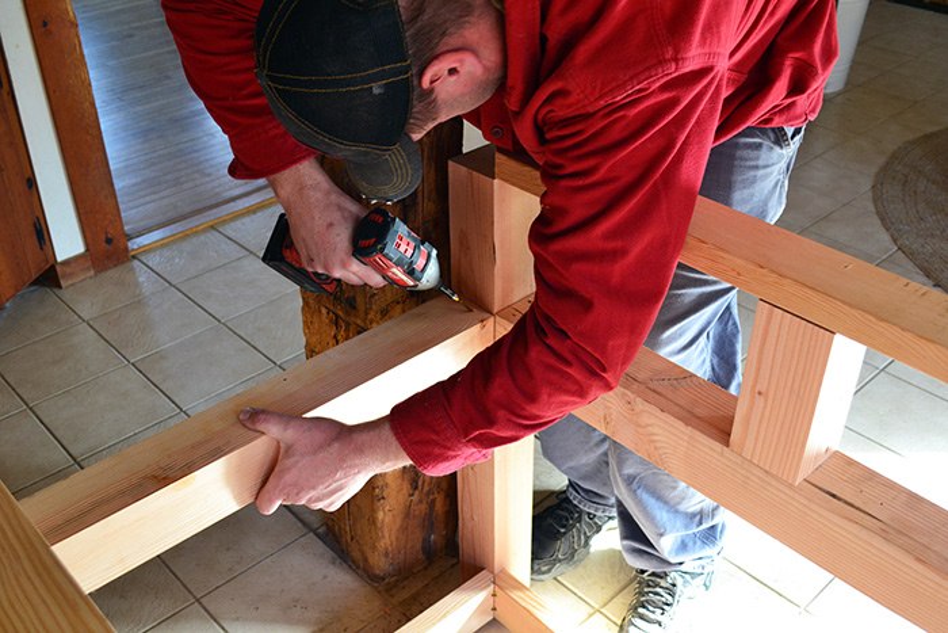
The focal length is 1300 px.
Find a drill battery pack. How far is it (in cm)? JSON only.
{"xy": [293, 262], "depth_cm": 175.4}
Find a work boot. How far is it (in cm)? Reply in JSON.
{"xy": [562, 538], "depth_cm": 213.6}
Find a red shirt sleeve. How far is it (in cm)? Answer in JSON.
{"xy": [583, 270], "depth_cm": 135.9}
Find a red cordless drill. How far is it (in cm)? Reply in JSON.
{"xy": [367, 250], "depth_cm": 162.4}
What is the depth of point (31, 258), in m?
2.747
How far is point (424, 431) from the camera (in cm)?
150.4
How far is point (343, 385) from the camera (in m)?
1.589
